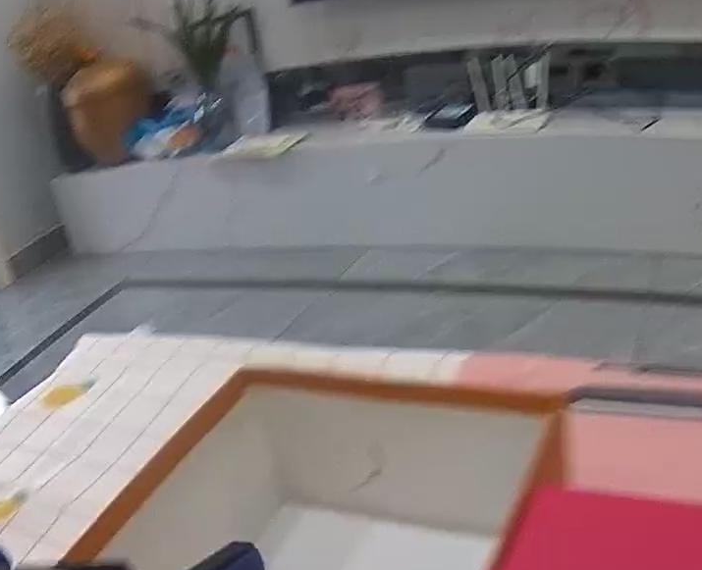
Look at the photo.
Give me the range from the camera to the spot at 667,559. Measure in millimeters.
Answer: Around 252 millimeters.
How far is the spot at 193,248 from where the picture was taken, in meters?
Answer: Around 2.296 meters.
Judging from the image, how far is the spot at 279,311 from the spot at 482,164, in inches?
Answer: Around 23.4 inches.
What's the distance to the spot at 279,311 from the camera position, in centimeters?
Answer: Around 176.7 centimeters.
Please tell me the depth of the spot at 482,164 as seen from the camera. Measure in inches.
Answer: Around 68.2 inches.
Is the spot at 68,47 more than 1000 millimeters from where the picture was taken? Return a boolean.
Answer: True
